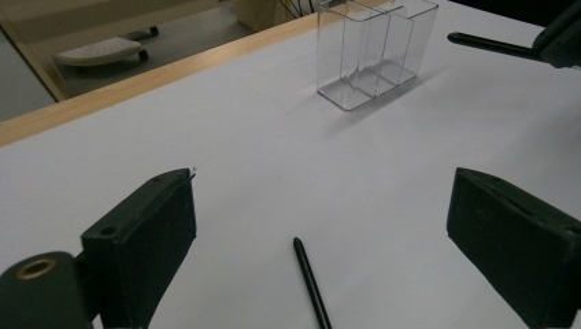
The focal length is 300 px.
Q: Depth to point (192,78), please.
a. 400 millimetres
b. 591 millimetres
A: a
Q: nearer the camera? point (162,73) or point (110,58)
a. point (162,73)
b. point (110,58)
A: a
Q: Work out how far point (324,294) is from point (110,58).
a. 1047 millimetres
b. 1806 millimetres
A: b
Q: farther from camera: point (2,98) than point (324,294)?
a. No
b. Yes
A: b
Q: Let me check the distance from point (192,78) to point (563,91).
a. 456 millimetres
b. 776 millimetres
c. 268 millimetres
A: a
